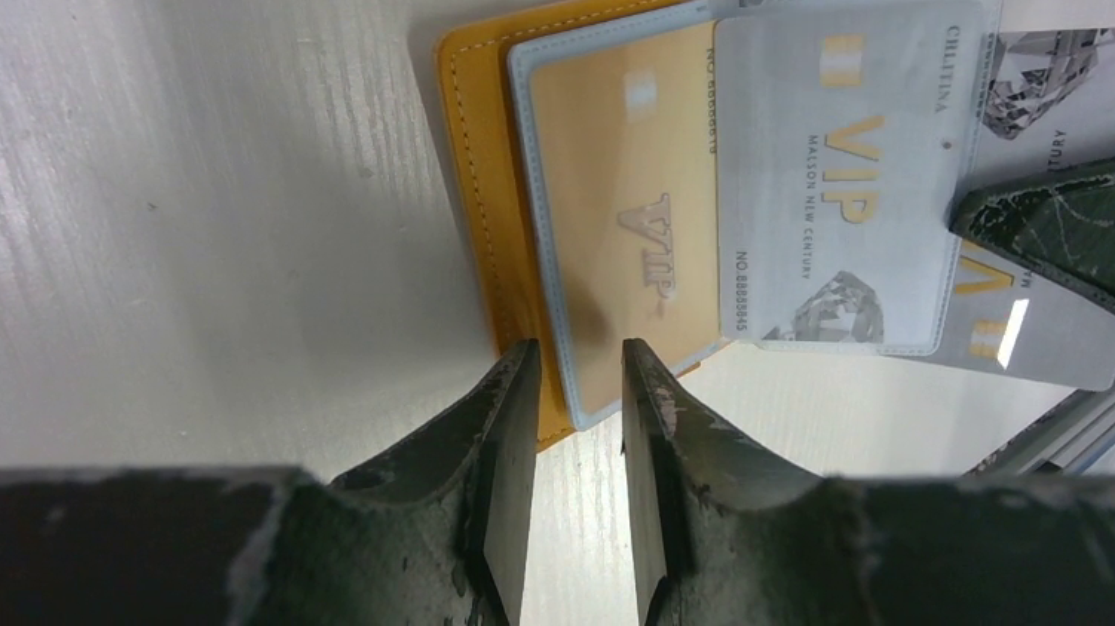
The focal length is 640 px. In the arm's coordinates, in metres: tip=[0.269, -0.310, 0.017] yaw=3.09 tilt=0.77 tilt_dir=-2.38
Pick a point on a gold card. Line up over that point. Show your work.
Gold card: pixel (621, 98)
Going straight down, the gripper lands at: (576, 350)
Error right in the image ≈ 0.011 m
Error up in the image ≈ 0.057 m
Image right, in the arm's axes = (cos(yaw), sin(yaw)) = (cos(3.09), sin(3.09)) = (-0.999, 0.052)
Image up, in the arm's axes = (-sin(yaw), cos(yaw)) = (-0.052, -0.999)
Move = error right × image right + error up × image up = 0.011 × (-0.999, 0.052) + 0.057 × (-0.052, -0.999) = (-0.014, -0.056) m
Target = tip + move = (0.269, -0.310) + (-0.014, -0.056) = (0.255, -0.366) m
Distance to move = √((-0.014)² + (-0.056)²) = 0.058 m
Lined up before moving (within 0.02 m)? 0.058 ≥ 0.02, so no
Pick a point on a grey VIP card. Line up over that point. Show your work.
Grey VIP card: pixel (849, 70)
Going straight down, the gripper lands at: (576, 350)
Error right in the image ≈ 0.059 m
Error up in the image ≈ 0.061 m
Image right, in the arm's axes = (cos(yaw), sin(yaw)) = (cos(3.09), sin(3.09)) = (-0.999, 0.052)
Image up, in the arm's axes = (-sin(yaw), cos(yaw)) = (-0.052, -0.999)
Move = error right × image right + error up × image up = 0.059 × (-0.999, 0.052) + 0.061 × (-0.052, -0.999) = (-0.062, -0.058) m
Target = tip + move = (0.269, -0.310) + (-0.062, -0.058) = (0.207, -0.368) m
Distance to move = √((-0.062)² + (-0.058)²) = 0.085 m
Lined up before moving (within 0.02 m)? 0.085 ≥ 0.02, so no
